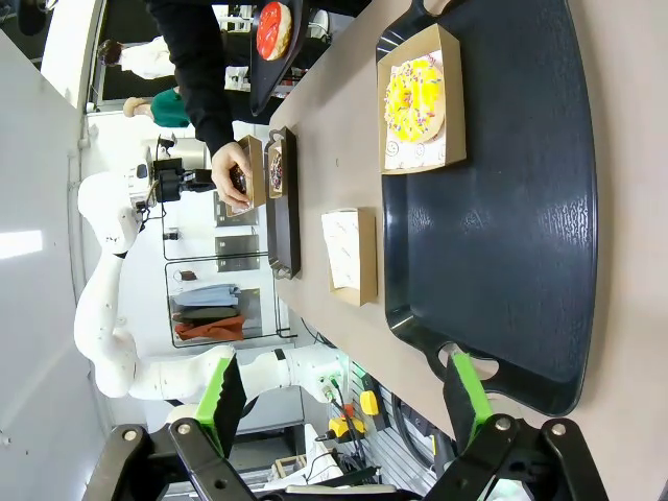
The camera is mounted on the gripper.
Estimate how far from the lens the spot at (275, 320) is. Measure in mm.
It's about 4462 millimeters away.
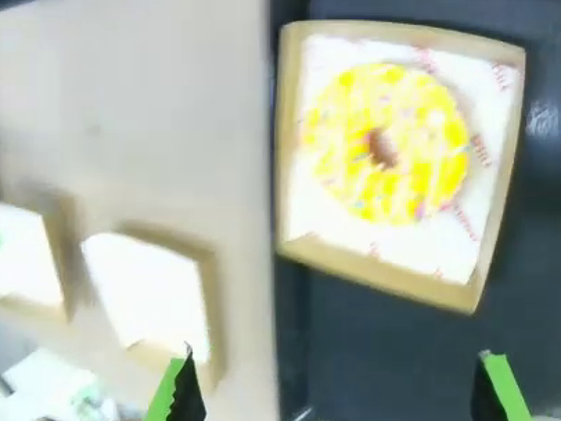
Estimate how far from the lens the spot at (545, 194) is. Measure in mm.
It's about 249 millimeters away.
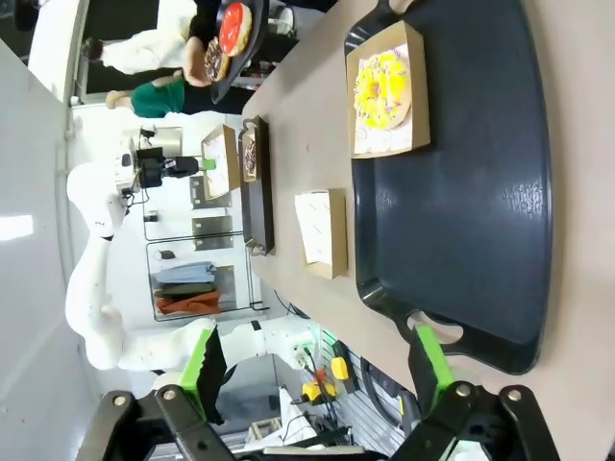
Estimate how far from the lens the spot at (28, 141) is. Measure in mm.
It's about 2524 millimeters away.
